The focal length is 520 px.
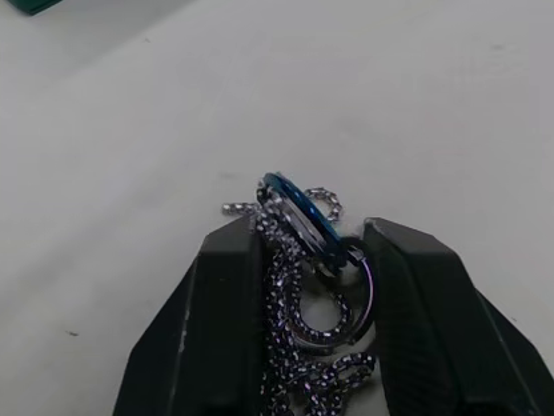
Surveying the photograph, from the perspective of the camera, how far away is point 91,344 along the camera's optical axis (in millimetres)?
93

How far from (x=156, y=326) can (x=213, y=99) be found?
72 mm

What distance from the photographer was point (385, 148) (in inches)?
4.74

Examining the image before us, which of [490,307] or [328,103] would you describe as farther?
[328,103]

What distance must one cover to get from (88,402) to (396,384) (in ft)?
0.167

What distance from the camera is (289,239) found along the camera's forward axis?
0.096 metres

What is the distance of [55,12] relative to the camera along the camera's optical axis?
0.479 ft

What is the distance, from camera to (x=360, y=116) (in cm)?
12.5

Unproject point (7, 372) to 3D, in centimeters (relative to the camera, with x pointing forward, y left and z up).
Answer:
(9.0, 4.7, -2.9)

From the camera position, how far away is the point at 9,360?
0.091 m

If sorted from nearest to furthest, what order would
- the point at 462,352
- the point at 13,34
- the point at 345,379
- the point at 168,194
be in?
the point at 462,352
the point at 345,379
the point at 168,194
the point at 13,34

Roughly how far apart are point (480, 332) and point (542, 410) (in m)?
0.011

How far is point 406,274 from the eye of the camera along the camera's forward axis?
0.245 feet

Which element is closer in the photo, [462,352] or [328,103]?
[462,352]

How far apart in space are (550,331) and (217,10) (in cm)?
11.8

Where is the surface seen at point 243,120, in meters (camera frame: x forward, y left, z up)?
(0.124, 0.008, 0.021)

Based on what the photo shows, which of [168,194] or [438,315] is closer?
[438,315]

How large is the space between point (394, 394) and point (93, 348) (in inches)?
2.06

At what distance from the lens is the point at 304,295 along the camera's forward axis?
3.81 inches

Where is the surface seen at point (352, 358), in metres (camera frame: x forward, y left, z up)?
(0.088, -0.013, -0.025)

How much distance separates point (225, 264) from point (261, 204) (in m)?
0.031

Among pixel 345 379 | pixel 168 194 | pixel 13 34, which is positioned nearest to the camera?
pixel 345 379

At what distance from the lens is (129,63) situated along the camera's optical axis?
0.445 feet
